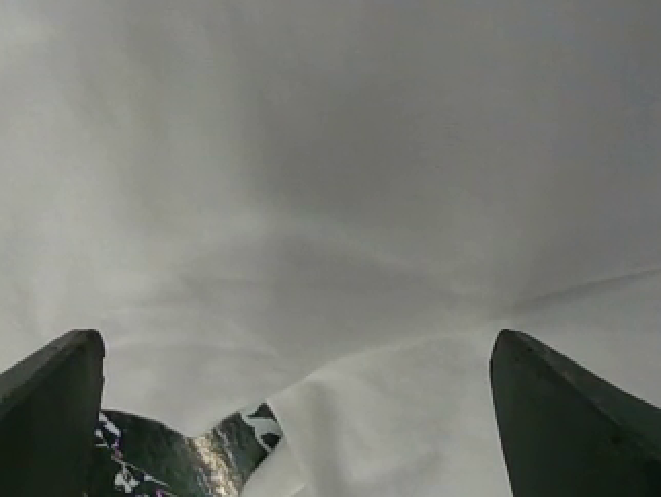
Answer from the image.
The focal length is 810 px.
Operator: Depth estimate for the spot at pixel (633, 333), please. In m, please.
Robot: about 0.158 m
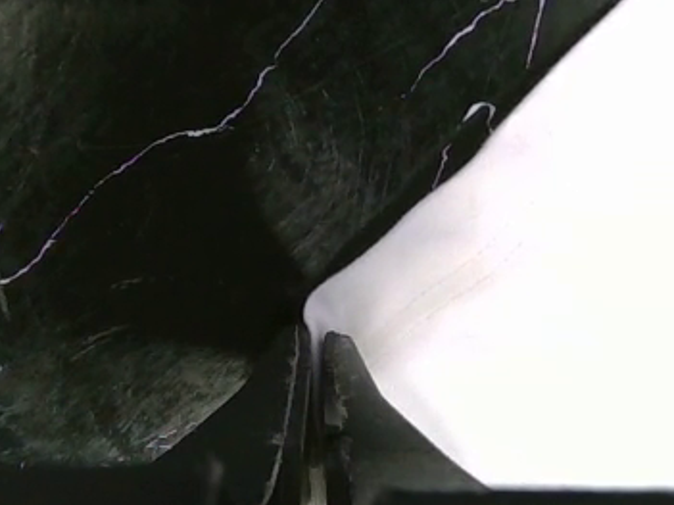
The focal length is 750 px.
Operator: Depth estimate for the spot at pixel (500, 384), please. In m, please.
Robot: about 0.171 m
